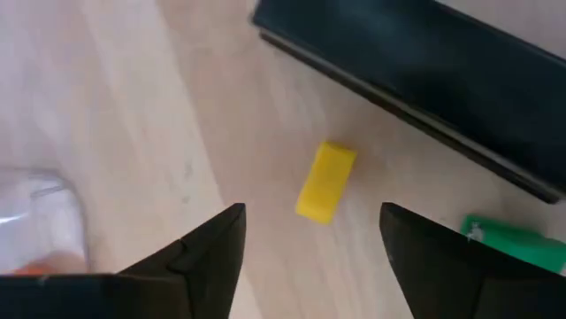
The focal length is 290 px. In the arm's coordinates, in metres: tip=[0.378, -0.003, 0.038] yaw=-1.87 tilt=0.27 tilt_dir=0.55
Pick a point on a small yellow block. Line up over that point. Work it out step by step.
Small yellow block: at (325, 184)
Spot straight below the gripper: (318, 193)
Offset right in the picture ≈ 0.003 m
Offset up in the picture ≈ 0.004 m
Picture right, in the arm's axes = (cos(yaw), sin(yaw)) = (cos(-1.87), sin(-1.87)) = (-0.295, -0.956)
Picture up, in the arm's axes = (-sin(yaw), cos(yaw)) = (0.956, -0.295)
Move = offset right · picture right + offset up · picture up = 0.003 · (-0.295, -0.956) + 0.004 · (0.956, -0.295) = (0.003, -0.004) m
Target = tip + move = (0.378, -0.003) + (0.003, -0.004) = (0.381, -0.007) m
Length of the move = √(0.003² + (-0.004)²) = 0.005 m
Lined up before the move (within 0.02 m)? 0.005 < 0.02, so yes
